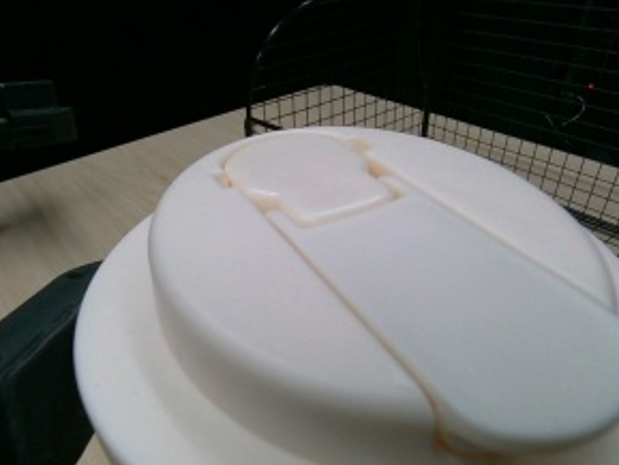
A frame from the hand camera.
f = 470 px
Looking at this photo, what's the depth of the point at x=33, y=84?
39.1cm.
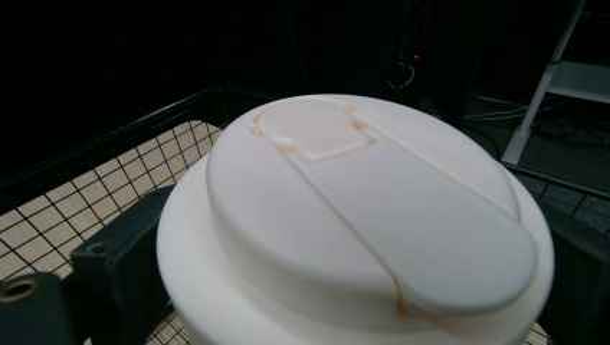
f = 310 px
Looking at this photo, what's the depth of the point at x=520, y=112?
172.7cm.
